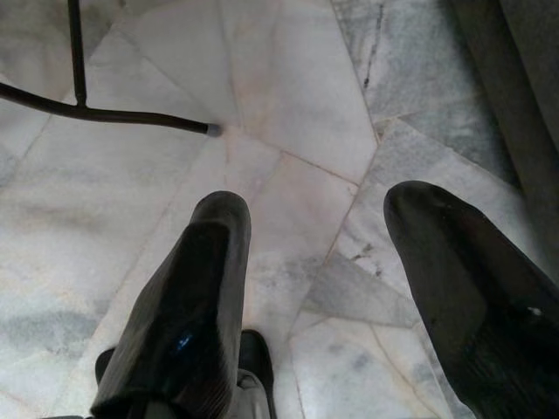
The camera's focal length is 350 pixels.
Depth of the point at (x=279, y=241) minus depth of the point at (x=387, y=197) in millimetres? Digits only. 554
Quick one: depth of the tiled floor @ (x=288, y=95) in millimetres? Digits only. 718
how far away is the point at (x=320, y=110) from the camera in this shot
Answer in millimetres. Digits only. 709
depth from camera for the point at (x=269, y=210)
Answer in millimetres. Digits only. 670
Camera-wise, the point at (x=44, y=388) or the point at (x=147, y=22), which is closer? point at (x=44, y=388)
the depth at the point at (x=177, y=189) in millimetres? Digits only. 683
